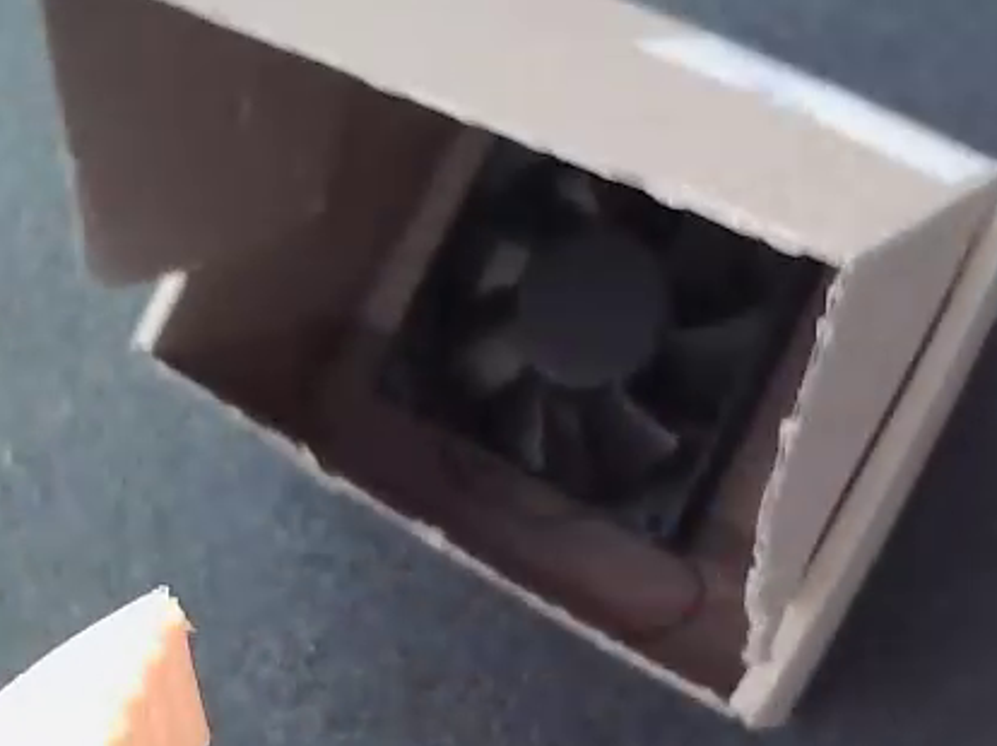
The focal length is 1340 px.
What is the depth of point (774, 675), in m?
0.267
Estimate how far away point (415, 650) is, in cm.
37.3
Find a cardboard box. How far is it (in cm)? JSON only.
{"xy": [285, 92], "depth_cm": 30.5}
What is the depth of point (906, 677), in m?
0.344
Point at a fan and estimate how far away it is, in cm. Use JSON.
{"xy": [596, 333], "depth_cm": 33.7}
